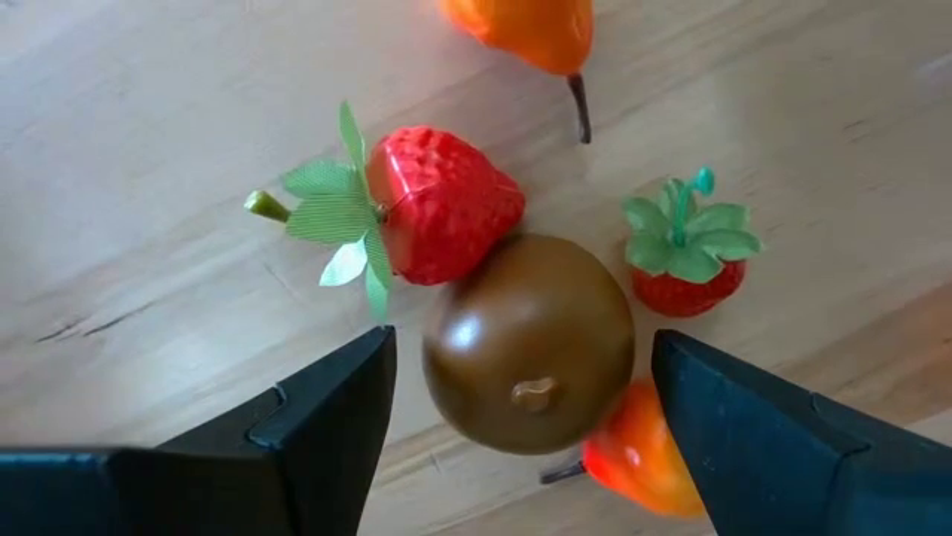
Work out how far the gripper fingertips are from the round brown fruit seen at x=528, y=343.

Approximately 0.015m

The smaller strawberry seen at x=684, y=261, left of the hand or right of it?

Right

